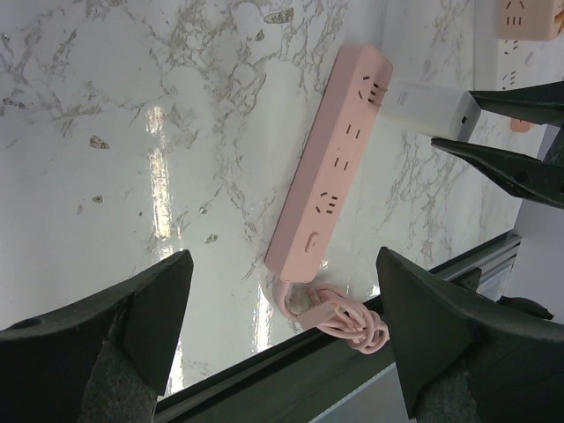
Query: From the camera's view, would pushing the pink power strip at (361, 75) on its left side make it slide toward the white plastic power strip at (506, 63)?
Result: yes
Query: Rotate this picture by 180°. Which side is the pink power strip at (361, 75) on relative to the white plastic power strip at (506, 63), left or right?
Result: right
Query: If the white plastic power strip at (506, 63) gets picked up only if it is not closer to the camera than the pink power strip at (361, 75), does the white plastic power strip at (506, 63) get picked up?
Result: yes
